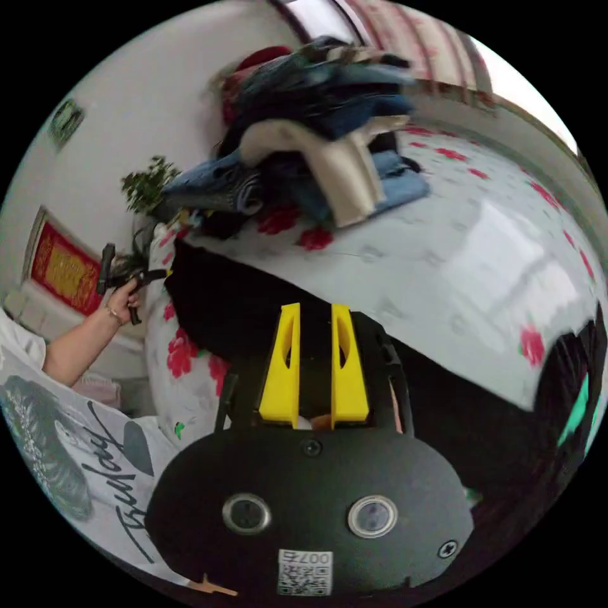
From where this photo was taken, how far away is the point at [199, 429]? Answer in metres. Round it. 0.30
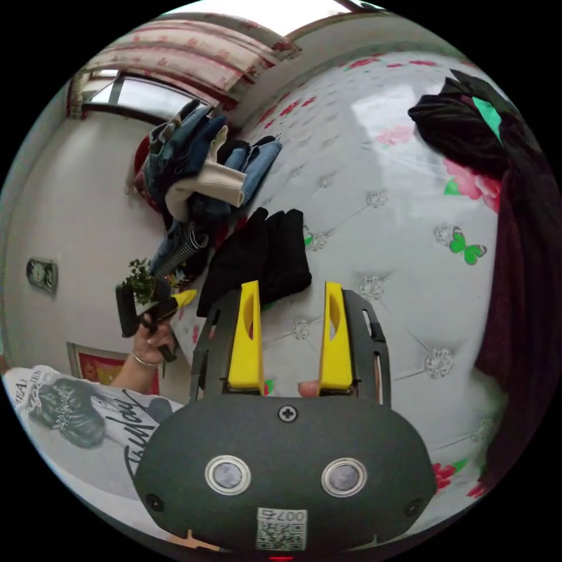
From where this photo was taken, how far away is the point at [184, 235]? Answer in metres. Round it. 0.65
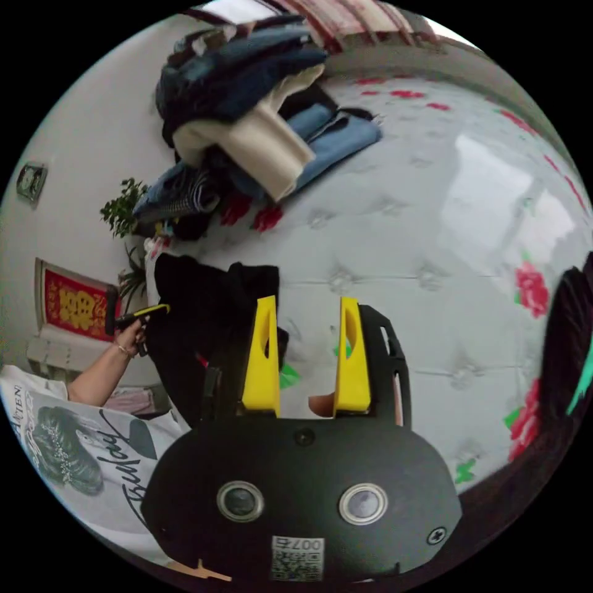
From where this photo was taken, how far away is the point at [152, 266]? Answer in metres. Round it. 0.84
